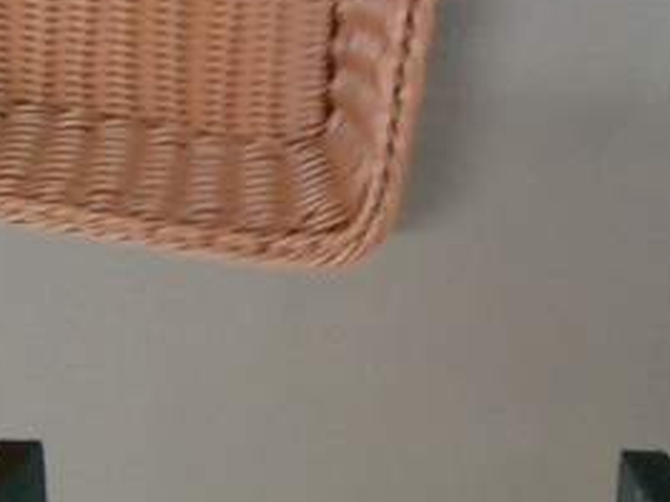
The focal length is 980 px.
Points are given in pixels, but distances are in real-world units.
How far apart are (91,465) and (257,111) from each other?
231mm

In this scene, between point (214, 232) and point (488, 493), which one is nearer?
point (214, 232)

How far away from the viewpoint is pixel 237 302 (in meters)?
0.512

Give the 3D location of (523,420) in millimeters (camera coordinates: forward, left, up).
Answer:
(532, -102, -90)

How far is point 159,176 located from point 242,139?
0.045 meters

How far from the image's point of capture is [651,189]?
471mm

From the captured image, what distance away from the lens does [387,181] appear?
0.410 m

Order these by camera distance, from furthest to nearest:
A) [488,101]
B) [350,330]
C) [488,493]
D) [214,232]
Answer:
[488,493], [350,330], [488,101], [214,232]

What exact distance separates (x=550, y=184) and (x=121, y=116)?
0.210 m

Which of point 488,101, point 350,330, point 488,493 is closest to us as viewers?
point 488,101

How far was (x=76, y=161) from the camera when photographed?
448 millimetres

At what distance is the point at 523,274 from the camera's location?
495 millimetres

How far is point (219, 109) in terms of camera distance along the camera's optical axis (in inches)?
18.09

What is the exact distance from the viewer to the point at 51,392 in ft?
1.781

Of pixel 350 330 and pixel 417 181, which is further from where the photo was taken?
pixel 350 330

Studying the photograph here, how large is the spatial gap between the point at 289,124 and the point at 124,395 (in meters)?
0.182

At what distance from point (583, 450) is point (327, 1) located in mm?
281

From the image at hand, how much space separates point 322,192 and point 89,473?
0.230 metres

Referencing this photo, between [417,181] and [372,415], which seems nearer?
[417,181]

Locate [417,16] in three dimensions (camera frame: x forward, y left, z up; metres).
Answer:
(0.377, -0.033, 0.093)

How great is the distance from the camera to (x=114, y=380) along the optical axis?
0.537 m

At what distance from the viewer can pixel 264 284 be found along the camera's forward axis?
0.507 m

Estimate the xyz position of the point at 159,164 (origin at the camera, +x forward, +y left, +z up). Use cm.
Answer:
(45.1, 8.0, 4.1)
